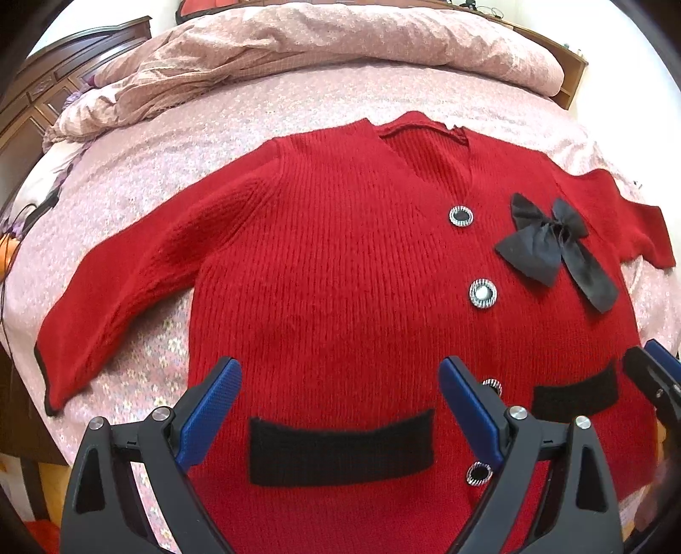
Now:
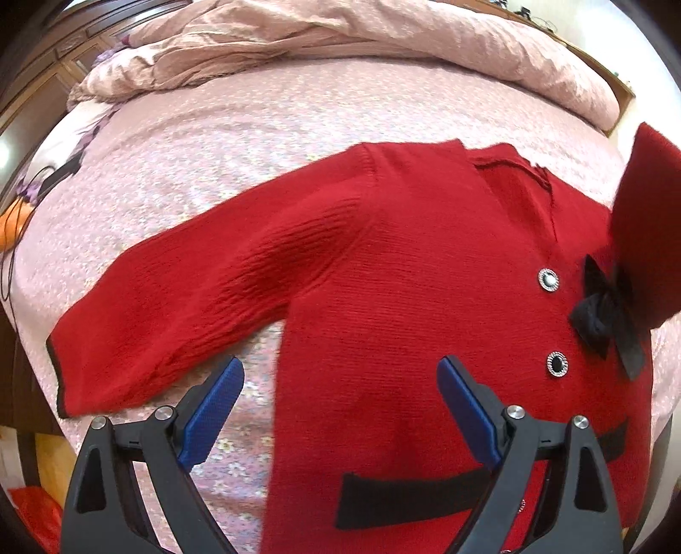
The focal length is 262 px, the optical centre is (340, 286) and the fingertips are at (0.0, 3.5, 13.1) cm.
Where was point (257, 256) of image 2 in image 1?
[175, 232]
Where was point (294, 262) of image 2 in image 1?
[205, 233]
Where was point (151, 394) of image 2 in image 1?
[104, 359]
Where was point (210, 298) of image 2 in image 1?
[142, 271]
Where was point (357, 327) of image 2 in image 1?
[255, 277]
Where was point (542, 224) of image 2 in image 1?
[453, 171]
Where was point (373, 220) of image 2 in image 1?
[272, 192]
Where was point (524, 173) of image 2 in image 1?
[431, 132]
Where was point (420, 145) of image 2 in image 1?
[327, 130]
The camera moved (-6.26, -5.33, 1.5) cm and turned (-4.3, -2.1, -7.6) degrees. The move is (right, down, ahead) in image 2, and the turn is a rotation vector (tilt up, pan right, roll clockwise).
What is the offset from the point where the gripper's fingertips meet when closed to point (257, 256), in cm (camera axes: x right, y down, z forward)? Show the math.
Same point in image 1: (175, 232)
Lens distortion: too large to triangulate
Depth by eye ≈ 16.1 cm
Right of the camera ≈ -5.3 cm
Down from the camera ≈ -1.9 cm
Offset = (right, down, depth) - fingertips = (-5.3, -1.9, 16.1) - (0.0, 3.5, 13.1) = (-5.3, -5.4, 3.0) cm
Is that point where the fingertips would close? no
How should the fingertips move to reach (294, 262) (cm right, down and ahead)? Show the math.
Same point in image 1: (205, 233)
Lens distortion: too large to triangulate
Depth by eye ≈ 17.3 cm
Right of the camera = (x - centre x) × depth / focal length = (294 - 340) × 17.3 / 262 = -3.0 cm
Down from the camera = (y - centre y) × depth / focal length = (262 - 286) × 17.3 / 262 = -1.6 cm
Offset = (right, down, depth) - fingertips = (-3.0, -1.6, 17.3) - (0.0, 3.5, 13.1) = (-3.0, -5.1, 4.2) cm
Is that point where the fingertips would close? no
